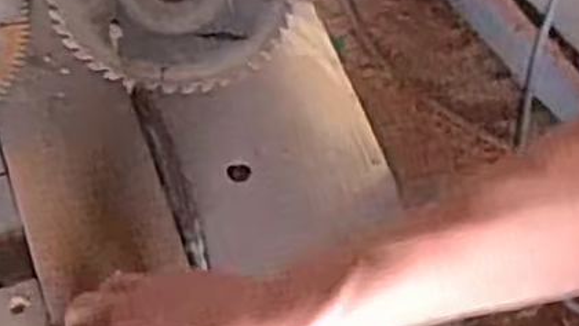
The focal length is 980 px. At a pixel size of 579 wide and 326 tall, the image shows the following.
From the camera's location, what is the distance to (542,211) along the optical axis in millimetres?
420

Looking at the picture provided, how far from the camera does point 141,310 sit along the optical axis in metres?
0.493

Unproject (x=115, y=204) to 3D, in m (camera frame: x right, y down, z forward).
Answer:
(-0.112, 0.027, 0.626)

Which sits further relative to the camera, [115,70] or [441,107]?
[441,107]

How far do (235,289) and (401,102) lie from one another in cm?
112.2

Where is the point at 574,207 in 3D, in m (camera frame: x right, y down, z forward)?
(0.114, 0.018, 0.416)

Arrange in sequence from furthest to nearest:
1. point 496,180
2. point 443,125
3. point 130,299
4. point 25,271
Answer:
point 443,125, point 25,271, point 130,299, point 496,180

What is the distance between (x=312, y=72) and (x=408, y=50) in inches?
37.67

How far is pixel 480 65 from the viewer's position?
1.624 metres

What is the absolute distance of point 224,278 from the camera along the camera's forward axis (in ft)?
1.647

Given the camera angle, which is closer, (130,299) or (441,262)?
(441,262)

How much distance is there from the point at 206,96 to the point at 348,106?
0.321ft

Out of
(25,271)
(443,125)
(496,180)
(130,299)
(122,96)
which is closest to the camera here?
(496,180)

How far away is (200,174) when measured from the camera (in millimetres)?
643

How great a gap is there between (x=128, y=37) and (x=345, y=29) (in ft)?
3.235

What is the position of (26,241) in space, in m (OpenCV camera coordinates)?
(-0.165, 0.049, 0.606)

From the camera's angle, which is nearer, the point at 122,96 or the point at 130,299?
the point at 130,299

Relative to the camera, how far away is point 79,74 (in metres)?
0.665

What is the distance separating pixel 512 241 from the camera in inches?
16.78

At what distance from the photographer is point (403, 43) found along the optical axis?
5.362 ft

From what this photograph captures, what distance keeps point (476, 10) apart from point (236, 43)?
99.0 centimetres

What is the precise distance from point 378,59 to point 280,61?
937 millimetres

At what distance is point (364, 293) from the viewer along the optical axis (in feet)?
1.436
